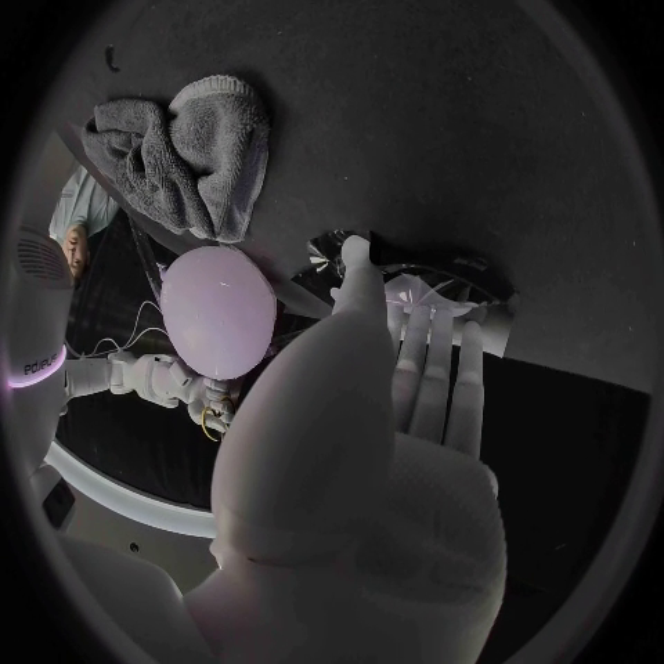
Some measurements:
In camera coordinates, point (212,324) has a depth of 216 mm.
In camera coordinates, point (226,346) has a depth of 231 mm.
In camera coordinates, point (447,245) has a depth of 94 mm.
